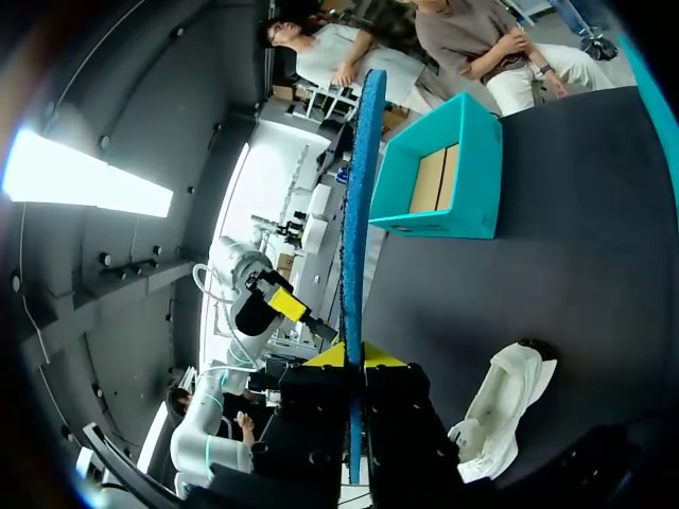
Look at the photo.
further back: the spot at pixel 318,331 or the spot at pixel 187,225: The spot at pixel 187,225.
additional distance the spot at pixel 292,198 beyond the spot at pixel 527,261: 362 centimeters.
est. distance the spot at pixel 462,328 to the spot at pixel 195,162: 498 centimeters.
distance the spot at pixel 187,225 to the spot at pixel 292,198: 249 centimeters.
